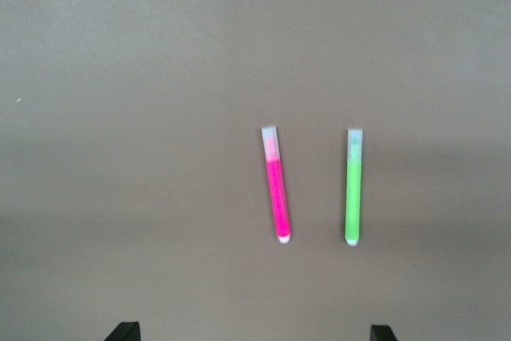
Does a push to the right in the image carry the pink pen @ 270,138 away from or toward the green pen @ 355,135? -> Toward.
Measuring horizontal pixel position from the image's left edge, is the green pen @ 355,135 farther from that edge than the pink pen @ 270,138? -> Yes.
